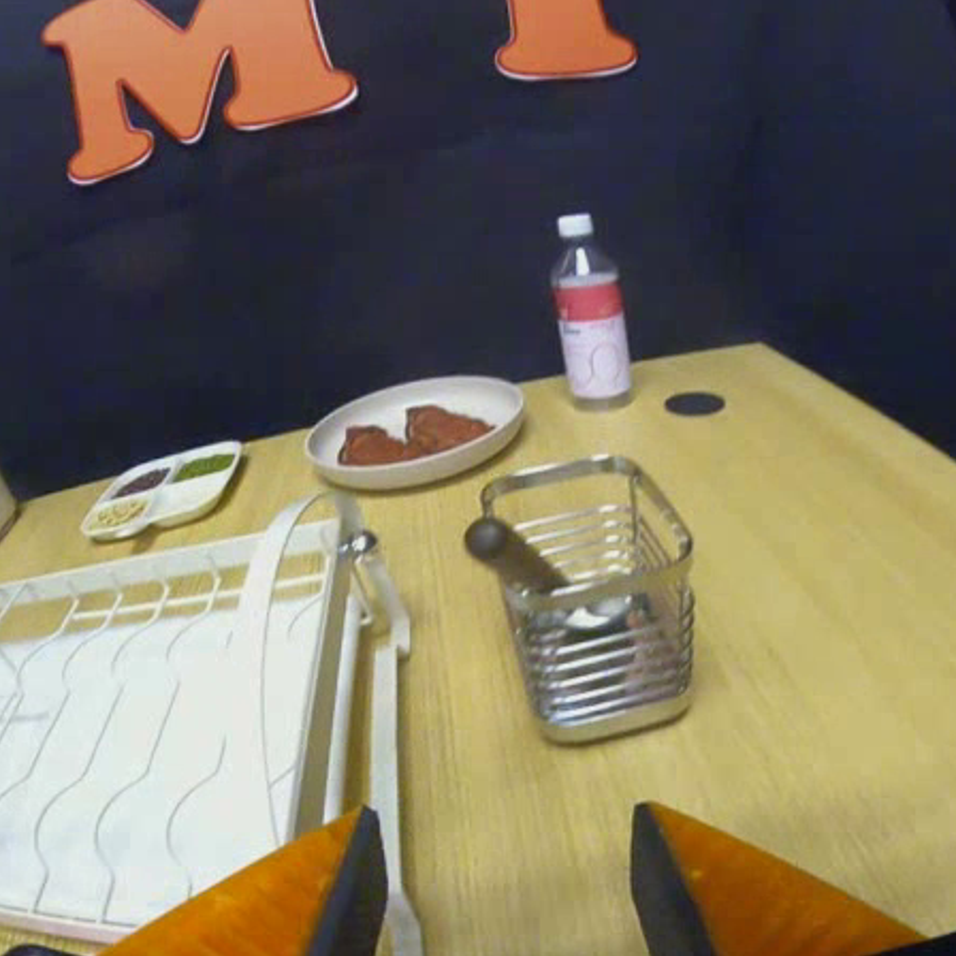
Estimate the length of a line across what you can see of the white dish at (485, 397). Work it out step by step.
Actual size ≈ 19.7 cm
Edge pixels: (310, 460), (523, 407)
Size in the image = sqrt((523 - 310)^2 + (460 - 407)^2) = 219 px
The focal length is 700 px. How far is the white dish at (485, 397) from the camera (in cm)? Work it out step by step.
Distance from the camera = focal length * actual size / size in the image = 700 * 19.7 / 219 = 63.0 cm
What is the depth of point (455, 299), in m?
0.715
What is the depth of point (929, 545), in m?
0.344
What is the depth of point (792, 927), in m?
0.083
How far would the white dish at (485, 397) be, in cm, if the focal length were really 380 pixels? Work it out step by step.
Distance from the camera = focal length * actual size / size in the image = 380 * 19.7 / 219 = 34.2 cm
